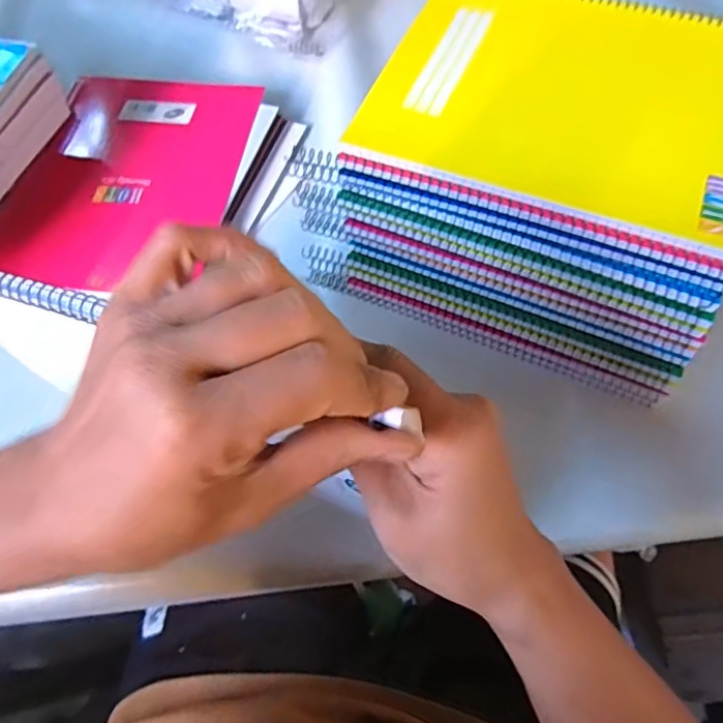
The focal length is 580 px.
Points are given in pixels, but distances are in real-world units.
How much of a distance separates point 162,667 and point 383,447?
401mm

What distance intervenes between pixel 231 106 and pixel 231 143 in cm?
4.4

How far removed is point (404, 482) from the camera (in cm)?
22.5

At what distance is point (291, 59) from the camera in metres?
0.59

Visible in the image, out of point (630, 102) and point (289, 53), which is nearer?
point (630, 102)

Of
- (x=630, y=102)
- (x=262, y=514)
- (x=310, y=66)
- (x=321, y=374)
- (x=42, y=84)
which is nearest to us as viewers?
(x=321, y=374)

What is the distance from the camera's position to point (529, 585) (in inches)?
9.23

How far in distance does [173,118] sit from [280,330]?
18.63 inches

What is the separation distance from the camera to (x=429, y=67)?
375mm

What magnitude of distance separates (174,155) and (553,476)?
437mm

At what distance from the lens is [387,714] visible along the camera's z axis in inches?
17.50

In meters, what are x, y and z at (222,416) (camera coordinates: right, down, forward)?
(-0.034, 0.013, 0.149)

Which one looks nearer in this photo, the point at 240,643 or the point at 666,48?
the point at 666,48

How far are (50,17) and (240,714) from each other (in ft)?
2.50

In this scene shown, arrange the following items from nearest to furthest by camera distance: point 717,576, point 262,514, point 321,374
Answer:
point 321,374
point 262,514
point 717,576

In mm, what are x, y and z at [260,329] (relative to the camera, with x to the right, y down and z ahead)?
(-28, -10, 163)

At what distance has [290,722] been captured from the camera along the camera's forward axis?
43.5cm

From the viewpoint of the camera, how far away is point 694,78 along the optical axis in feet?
1.15

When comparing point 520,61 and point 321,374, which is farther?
point 520,61

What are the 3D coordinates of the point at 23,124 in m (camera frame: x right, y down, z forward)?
(-0.274, -0.195, 0.471)

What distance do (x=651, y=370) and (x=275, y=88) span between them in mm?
459

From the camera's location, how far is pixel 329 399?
0.532 ft

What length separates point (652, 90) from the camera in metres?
0.35
